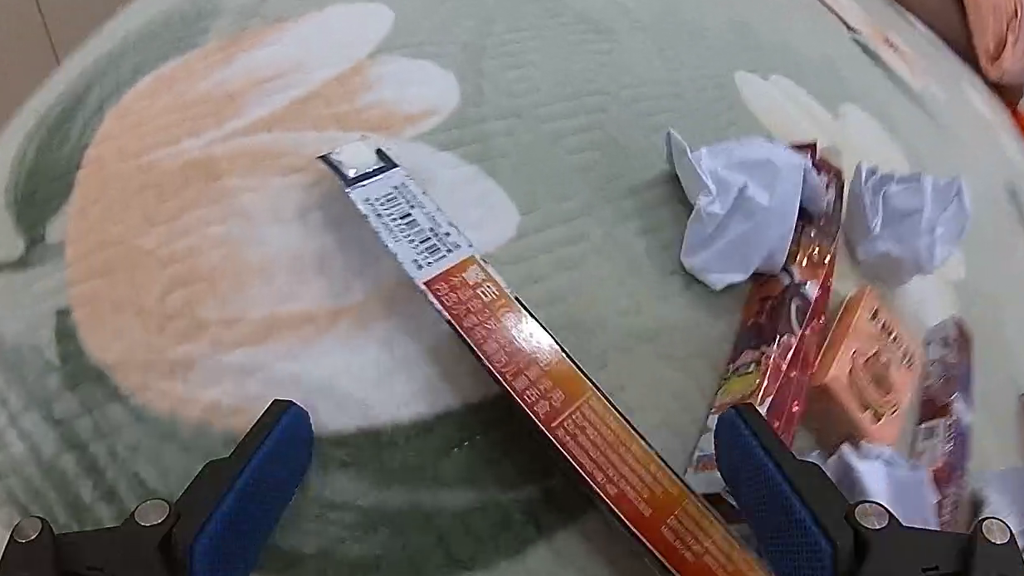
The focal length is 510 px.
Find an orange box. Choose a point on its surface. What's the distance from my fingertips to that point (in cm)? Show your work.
Where the fingertips would meet: at (508, 394), depth ≈ 13.1 cm
Orange box: at (582, 439), depth ≈ 10.0 cm
Ahead = object depth - fingertip depth = 10.0 - 13.1 = -3.1 cm
Right of the fingertips ≈ 1.5 cm
Down from the fingertips ≈ 0.2 cm
Total distance = √(ahead² + right² + down²) = √((-3.1)² + 1.5² + 0.2²) = 3.4 cm
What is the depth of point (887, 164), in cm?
24.2
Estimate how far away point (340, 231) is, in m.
0.130
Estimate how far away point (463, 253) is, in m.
0.116
